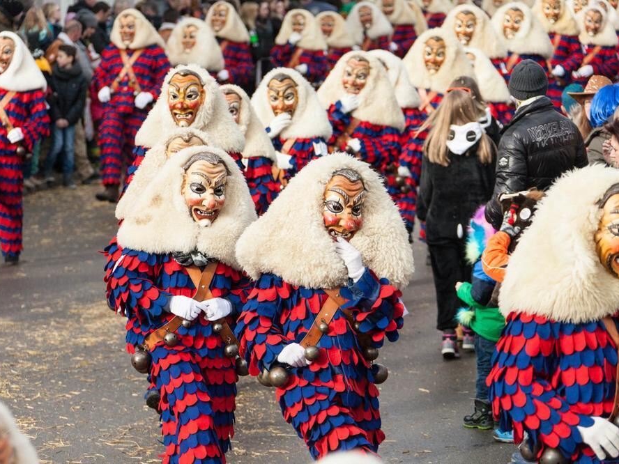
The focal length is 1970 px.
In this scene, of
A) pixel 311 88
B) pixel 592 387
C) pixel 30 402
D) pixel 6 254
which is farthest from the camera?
pixel 6 254

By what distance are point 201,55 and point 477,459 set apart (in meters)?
15.0

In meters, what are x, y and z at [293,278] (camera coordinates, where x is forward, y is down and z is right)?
(8.55, 0.20, -0.07)

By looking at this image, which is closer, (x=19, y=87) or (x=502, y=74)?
(x=19, y=87)

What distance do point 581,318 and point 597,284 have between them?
5.8 inches

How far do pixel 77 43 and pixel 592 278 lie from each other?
1878 cm

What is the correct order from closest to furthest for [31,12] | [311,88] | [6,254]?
[311,88] < [6,254] < [31,12]

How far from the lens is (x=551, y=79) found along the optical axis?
82.3 feet

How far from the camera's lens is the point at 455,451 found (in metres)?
11.3

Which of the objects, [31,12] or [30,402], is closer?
[30,402]

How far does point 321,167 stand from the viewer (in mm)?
8752

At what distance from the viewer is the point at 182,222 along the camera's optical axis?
31.3 feet

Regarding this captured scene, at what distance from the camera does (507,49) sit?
23.3 meters

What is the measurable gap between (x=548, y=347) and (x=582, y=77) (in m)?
18.3

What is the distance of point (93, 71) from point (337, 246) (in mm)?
17684

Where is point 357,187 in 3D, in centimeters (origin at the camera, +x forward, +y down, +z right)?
(869, -20, 21)

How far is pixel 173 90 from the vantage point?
43.8 ft

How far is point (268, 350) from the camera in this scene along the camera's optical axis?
8507mm

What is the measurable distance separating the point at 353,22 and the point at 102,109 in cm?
703

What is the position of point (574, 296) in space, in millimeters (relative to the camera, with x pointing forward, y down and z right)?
(7473, 245, 1006)

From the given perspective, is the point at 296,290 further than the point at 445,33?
No

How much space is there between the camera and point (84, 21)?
85.7 ft

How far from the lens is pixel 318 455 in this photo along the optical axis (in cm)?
860
